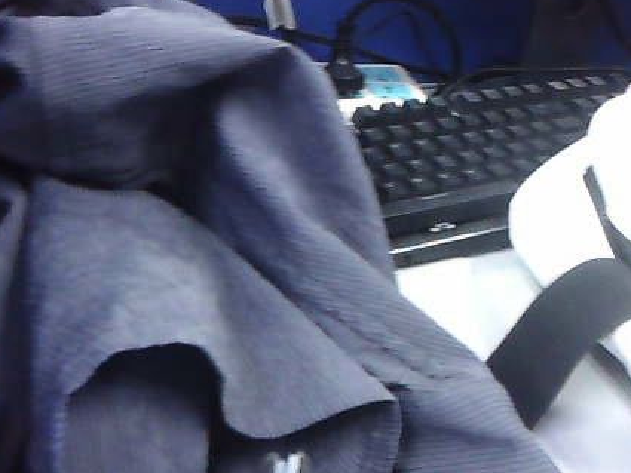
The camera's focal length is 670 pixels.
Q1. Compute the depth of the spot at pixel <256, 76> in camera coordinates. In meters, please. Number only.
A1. 0.219

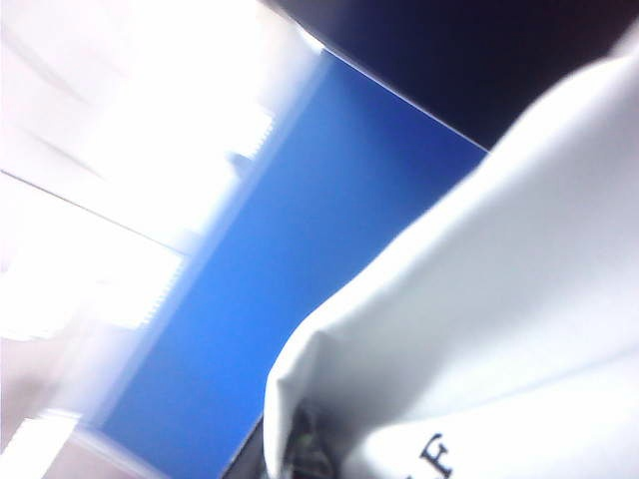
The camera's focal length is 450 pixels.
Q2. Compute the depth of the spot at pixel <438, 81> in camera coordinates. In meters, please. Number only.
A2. 0.359

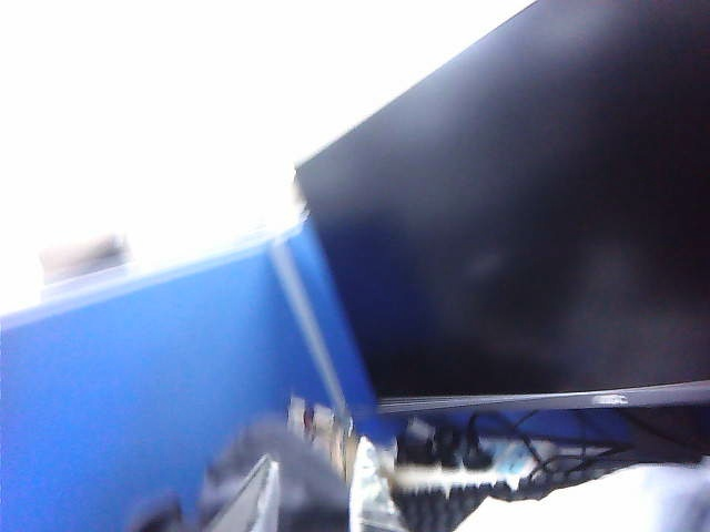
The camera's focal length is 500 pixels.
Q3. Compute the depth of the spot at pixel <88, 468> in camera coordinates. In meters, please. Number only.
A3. 0.589

